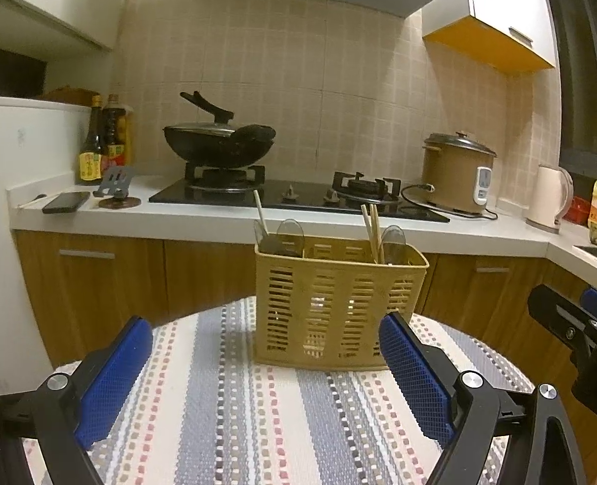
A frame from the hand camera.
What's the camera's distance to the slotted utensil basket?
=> 31.6 centimeters
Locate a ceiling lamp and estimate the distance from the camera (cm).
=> Can't see any ceiling lamp
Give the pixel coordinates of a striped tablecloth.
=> (x=247, y=443)
